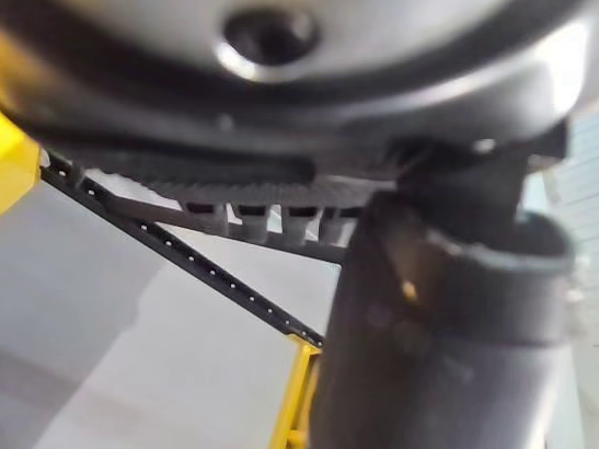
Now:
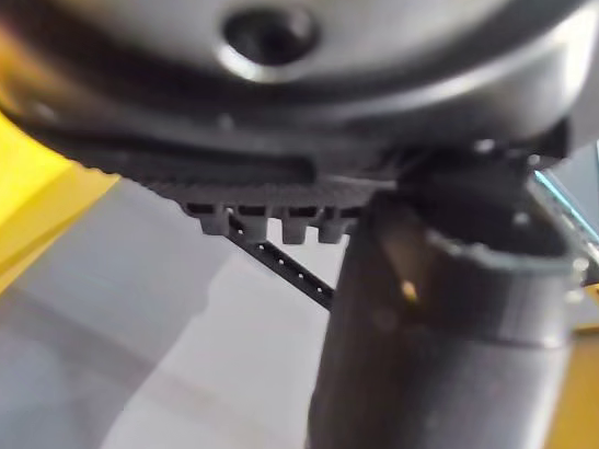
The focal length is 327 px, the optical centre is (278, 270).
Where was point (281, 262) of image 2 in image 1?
[213, 273]
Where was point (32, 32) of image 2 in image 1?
on the gripper
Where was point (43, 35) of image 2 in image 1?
on the gripper
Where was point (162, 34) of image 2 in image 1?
on the gripper
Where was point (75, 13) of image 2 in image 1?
on the gripper
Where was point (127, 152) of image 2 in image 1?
on the gripper
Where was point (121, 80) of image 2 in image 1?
on the gripper
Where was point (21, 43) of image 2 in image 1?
on the gripper
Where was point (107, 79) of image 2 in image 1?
on the gripper
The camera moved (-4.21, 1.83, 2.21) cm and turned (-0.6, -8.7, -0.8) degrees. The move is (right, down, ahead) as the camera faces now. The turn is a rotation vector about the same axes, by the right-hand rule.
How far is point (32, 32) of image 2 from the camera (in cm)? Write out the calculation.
Same point in image 1: it moves with the camera, so can't triangulate
Estimated depth ≈ 3.6 cm
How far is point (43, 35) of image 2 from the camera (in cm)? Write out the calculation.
Same point in image 1: it moves with the camera, so can't triangulate
Estimated depth ≈ 3.6 cm
